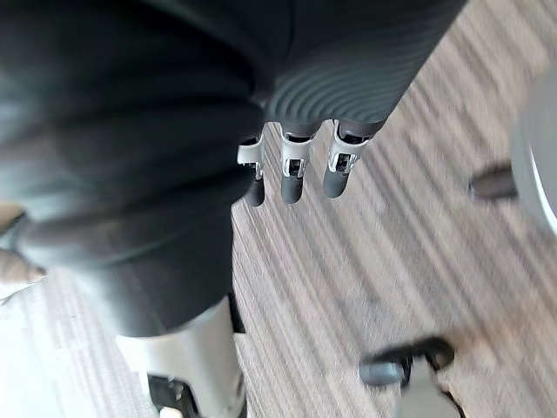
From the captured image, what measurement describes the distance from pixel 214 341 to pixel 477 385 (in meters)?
0.640

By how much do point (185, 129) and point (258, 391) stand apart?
76.8 cm

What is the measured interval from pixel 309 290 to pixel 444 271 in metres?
0.275

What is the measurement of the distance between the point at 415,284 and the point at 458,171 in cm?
23.2

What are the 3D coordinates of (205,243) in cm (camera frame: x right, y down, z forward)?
(-1.6, 0.6, 6.4)

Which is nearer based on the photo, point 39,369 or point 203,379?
point 203,379

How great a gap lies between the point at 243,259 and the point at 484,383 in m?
0.549

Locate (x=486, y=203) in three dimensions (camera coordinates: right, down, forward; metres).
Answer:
(0.396, -0.032, 0.488)

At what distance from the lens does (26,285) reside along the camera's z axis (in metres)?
1.074

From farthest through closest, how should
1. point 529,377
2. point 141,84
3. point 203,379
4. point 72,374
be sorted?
1. point 72,374
2. point 529,377
3. point 203,379
4. point 141,84

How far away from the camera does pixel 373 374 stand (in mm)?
554

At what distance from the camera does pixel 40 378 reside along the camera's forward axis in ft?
3.714

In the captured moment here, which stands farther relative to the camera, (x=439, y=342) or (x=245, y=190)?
(x=439, y=342)

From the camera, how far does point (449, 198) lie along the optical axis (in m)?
0.510

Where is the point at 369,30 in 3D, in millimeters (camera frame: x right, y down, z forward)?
(24, -46, 64)

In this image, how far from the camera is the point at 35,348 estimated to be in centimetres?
114.1

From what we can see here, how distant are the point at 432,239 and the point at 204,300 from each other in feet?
1.846

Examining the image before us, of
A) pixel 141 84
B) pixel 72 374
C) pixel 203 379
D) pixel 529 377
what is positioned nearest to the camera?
pixel 141 84

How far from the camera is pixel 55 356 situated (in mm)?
1073

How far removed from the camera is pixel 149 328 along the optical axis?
0.203ft

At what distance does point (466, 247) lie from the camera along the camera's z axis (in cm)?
50.0

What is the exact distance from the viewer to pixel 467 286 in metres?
0.498

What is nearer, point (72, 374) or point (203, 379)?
point (203, 379)
